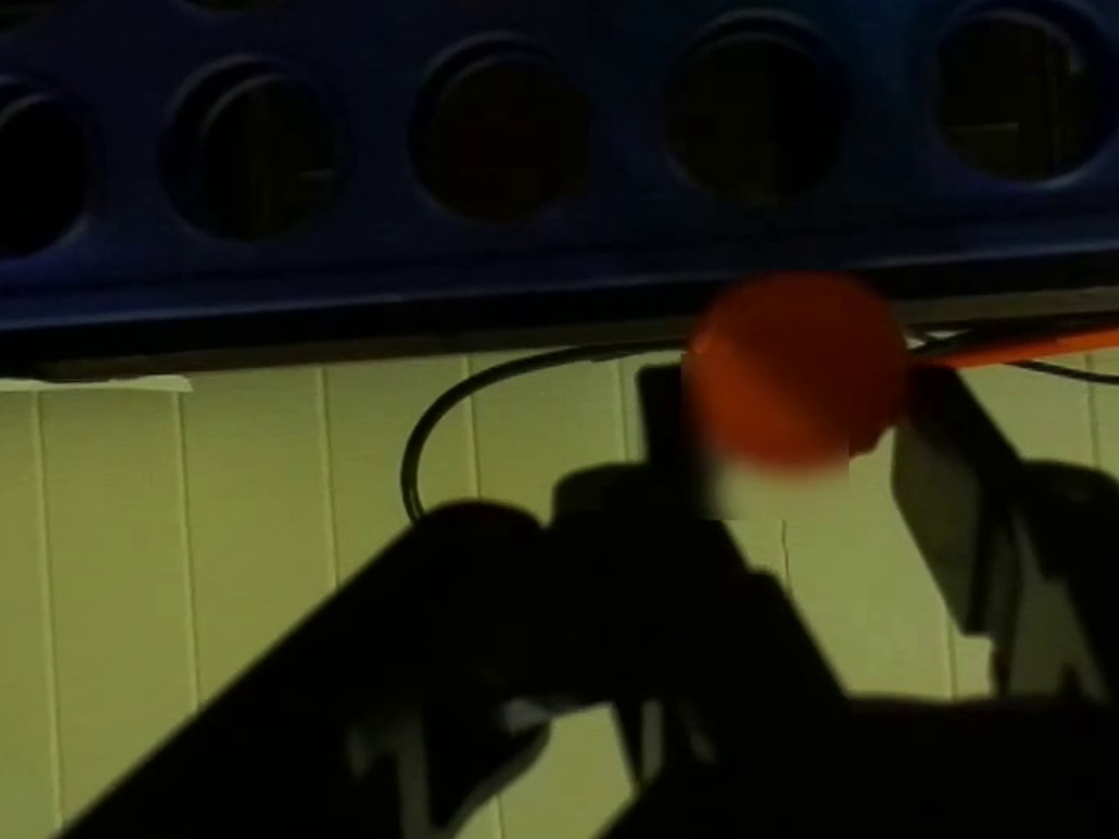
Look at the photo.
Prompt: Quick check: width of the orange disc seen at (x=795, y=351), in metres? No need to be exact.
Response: approx. 0.03 m

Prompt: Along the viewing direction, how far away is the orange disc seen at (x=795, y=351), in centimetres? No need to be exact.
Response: approx. 15 cm

